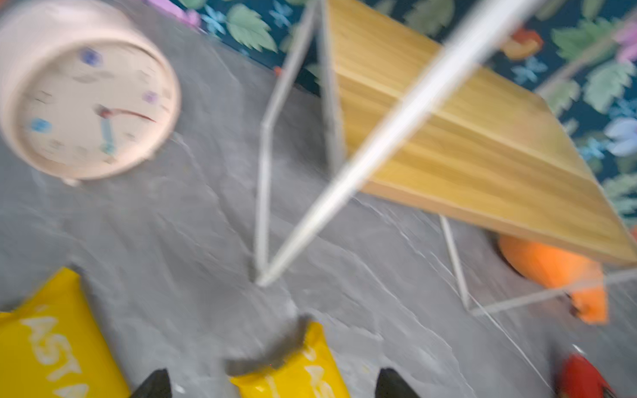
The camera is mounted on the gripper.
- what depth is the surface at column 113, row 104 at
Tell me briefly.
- The surface at column 113, row 104 lies at roughly 0.210 m from the camera.
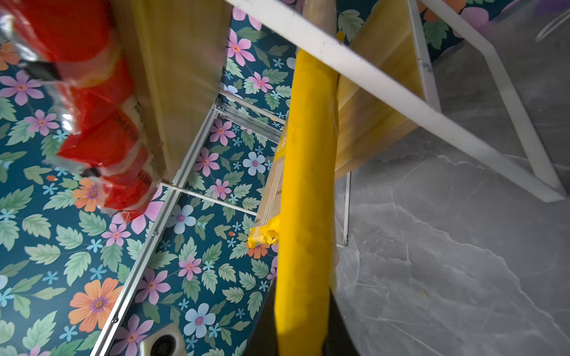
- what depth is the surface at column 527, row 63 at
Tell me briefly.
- The surface at column 527, row 63 lies at roughly 0.220 m from the camera.
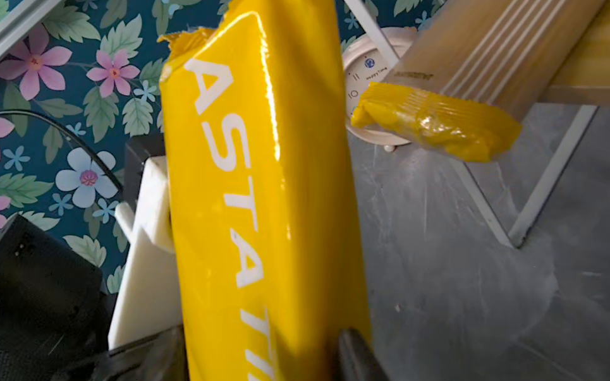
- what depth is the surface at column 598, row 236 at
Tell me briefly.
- The surface at column 598, row 236 lies at roughly 0.336 m from the camera.
